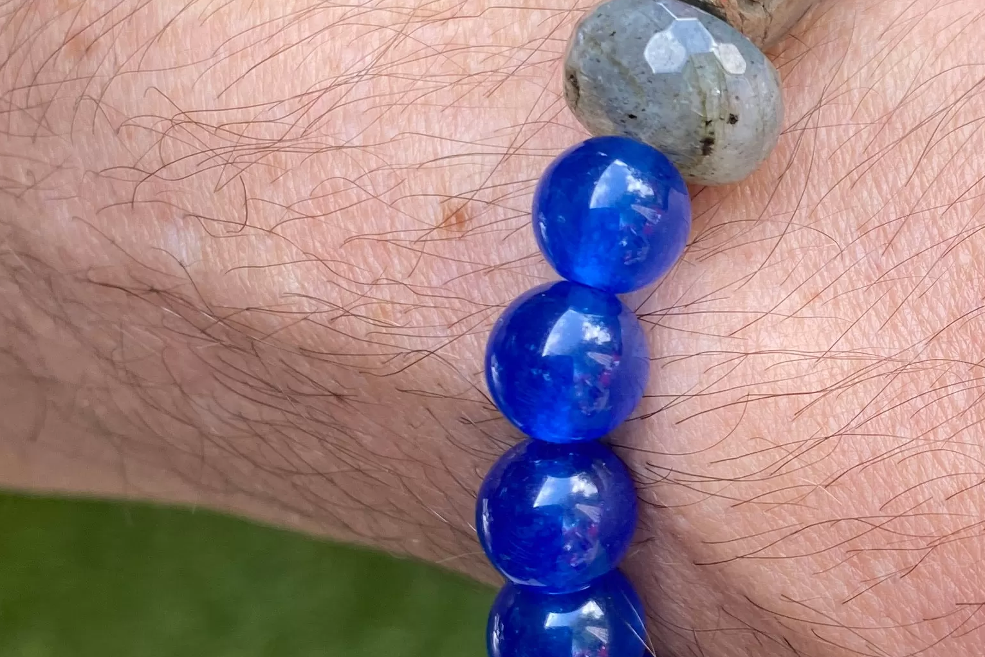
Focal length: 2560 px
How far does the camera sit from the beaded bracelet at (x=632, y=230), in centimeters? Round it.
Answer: Looks like 15 cm.
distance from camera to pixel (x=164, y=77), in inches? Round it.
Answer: 7 in from the camera.
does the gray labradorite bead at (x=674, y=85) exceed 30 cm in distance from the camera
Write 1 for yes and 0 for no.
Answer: 0
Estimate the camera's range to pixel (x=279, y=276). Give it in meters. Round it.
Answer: About 0.17 m from the camera.
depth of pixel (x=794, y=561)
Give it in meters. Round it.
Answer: Roughly 0.16 m.
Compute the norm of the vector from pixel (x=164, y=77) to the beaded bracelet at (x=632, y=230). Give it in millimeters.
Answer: 37 mm
